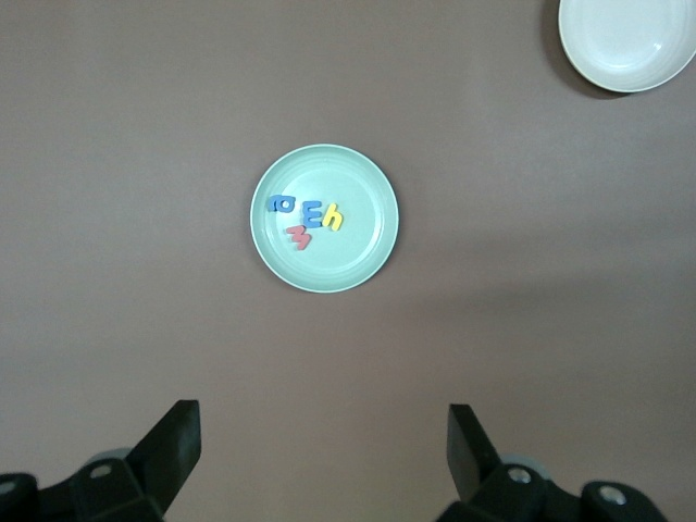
- Depth of the spot at (74, 299) from the viewer?
1: 91 cm 2: 60 cm 3: 40 cm 4: 26 cm
- 2
- I'd like the distance from the camera to the spot at (559, 189).
1: 60 cm 2: 33 cm 3: 110 cm 4: 18 cm
- 1
- Estimate the distance from the camera to the spot at (13, 364).
1: 126 cm 2: 61 cm
- 2
- Tell me the distance from the viewpoint to the spot at (225, 240).
1: 35 cm 2: 59 cm
- 2
